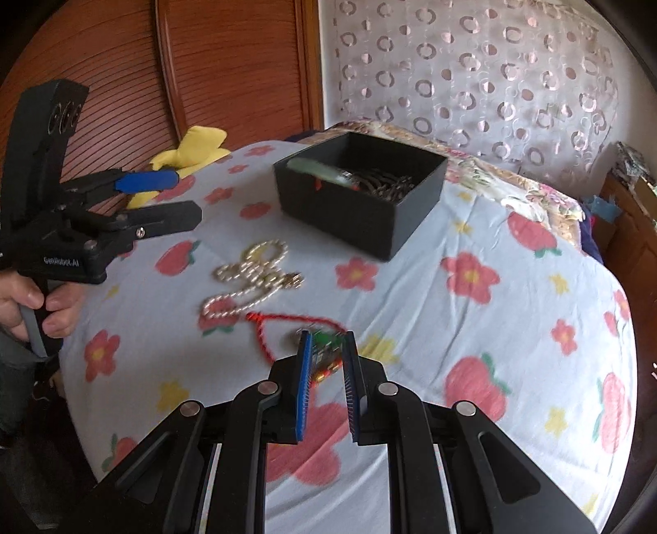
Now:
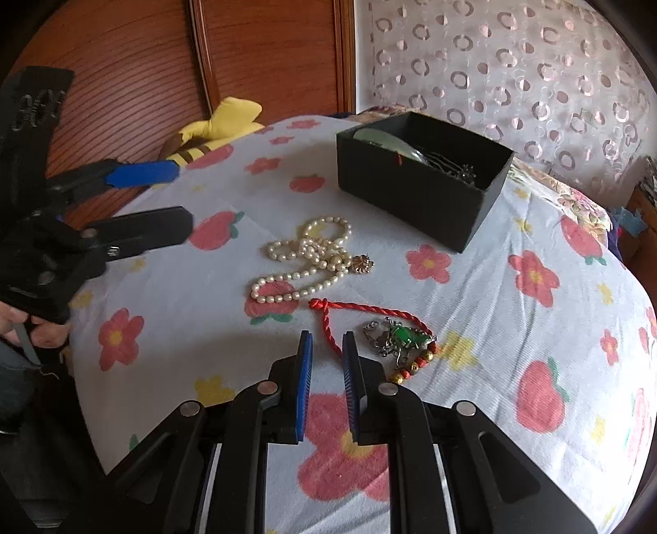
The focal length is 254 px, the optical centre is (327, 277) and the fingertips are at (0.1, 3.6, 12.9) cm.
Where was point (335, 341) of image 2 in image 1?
[266, 349]
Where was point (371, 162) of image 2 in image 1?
[299, 188]
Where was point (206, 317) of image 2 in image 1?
[167, 333]
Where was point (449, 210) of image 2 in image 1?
[369, 224]
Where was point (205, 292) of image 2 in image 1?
[166, 312]
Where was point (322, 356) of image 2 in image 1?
[256, 360]
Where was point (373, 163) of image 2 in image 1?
[300, 189]
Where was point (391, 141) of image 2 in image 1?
[315, 168]
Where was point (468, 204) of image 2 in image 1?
[385, 217]
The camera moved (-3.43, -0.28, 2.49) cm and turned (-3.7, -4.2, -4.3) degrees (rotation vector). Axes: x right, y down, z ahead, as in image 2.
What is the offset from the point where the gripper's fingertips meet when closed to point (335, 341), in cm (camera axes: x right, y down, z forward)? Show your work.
Same point in image 1: (266, 349)
Lens distortion: small
With the camera's turn undone = (266, 349) rotated by (3.7, 4.2, 4.3) degrees = (282, 327)
Disparity in x = 282 - 335 = -53 px
Pixels from centre = 282 - 327 = -45 px
Depth = (focal length · move right - pixels from centre · move ahead) / disparity = (254 · (-3.43) - (-45) · 2.49) / (-53) = (-871.22 - (-112.05)) / (-53) = -759.17 / (-53) = 14.3 cm
Right of the camera = (x - centre x) · depth / focal length = (335 - 327) · 14.3 / 254 = 0.5 cm
Down from the camera = (y - centre y) · depth / focal length = (341 - 277) · 14.3 / 254 = 3.6 cm
From the fingertips = (right, down, depth) - fingertips = (0.5, 3.6, 14.3) - (0.1, 3.6, 12.9) = (0.4, 0.0, 1.4) cm
Is that point where the fingertips would close? maybe
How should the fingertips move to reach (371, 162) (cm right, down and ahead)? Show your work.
Same point in image 1: (299, 188)
Lens distortion: too large to triangulate
Depth ≈ 17.6 cm
Right of the camera ≈ 3.4 cm
Down from the camera ≈ -8.7 cm
From the fingertips = (right, down, depth) - fingertips = (3.4, -8.7, 17.6) - (0.1, 3.6, 12.9) = (3.3, -12.3, 4.7) cm
Is that point where the fingertips would close? no
